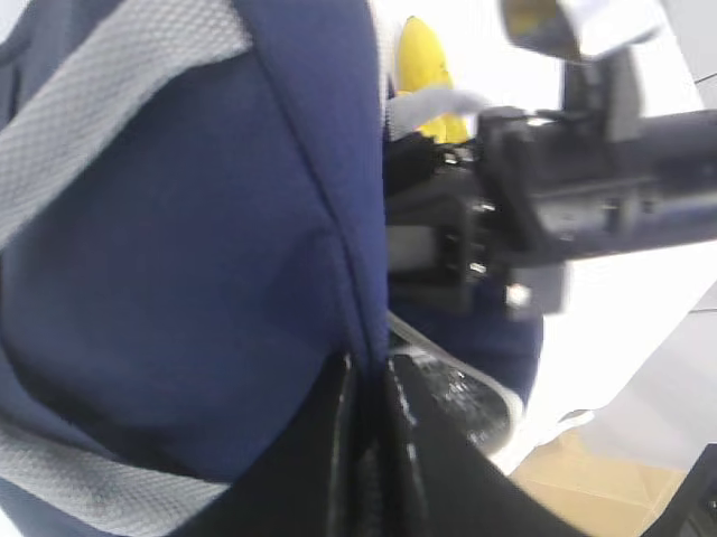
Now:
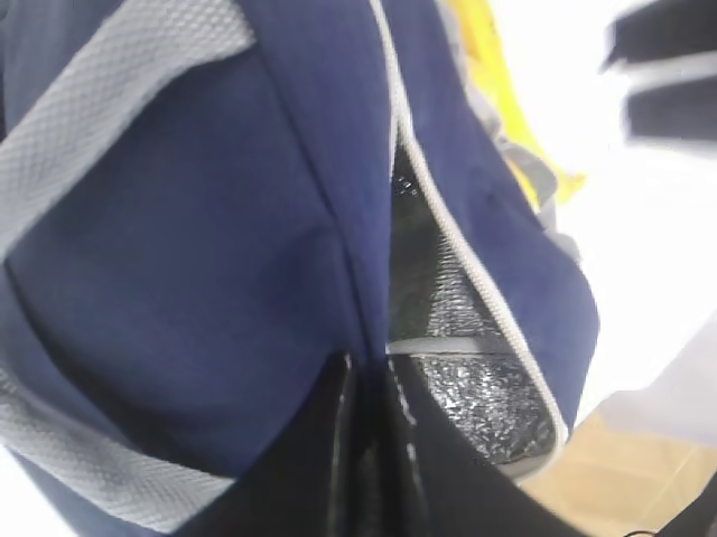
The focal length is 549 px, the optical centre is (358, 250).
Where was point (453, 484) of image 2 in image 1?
on the gripper
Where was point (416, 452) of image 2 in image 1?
on the gripper
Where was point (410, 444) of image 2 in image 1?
on the gripper
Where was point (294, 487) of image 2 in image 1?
on the gripper
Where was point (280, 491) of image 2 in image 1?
on the gripper
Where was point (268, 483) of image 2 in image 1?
on the gripper
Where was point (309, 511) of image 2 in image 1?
on the gripper
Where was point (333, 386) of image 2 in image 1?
on the gripper
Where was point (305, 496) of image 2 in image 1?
on the gripper
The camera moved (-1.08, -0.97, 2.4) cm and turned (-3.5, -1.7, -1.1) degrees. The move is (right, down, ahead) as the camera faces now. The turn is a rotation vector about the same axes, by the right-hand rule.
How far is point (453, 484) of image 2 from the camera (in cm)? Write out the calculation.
In image 1: it moves with the camera, so can't triangulate
Depth by eye: about 7.1 cm
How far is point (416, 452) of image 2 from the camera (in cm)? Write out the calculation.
In image 1: it moves with the camera, so can't triangulate
Depth by eye: about 7.9 cm
